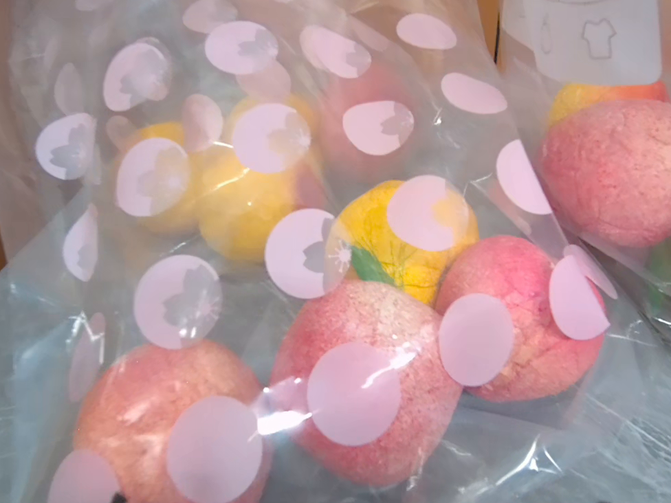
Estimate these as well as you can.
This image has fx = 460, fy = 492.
[INFO] camera range to the point at (173,477): 126 millimetres.
[INFO] the point at (590,439) z distance from camera: 168 millimetres.
[INFO] the point at (660,149) depth: 172 millimetres.
[INFO] depth reading for the point at (575,401): 178 millimetres.
[INFO] measured depth of the point at (252,200): 150 millimetres.
[INFO] the point at (478,255) to the point at (575,401) dist: 81 millimetres.
[INFO] depth at the point at (478,255): 147 millimetres.
[INFO] range to the point at (458,495): 159 millimetres.
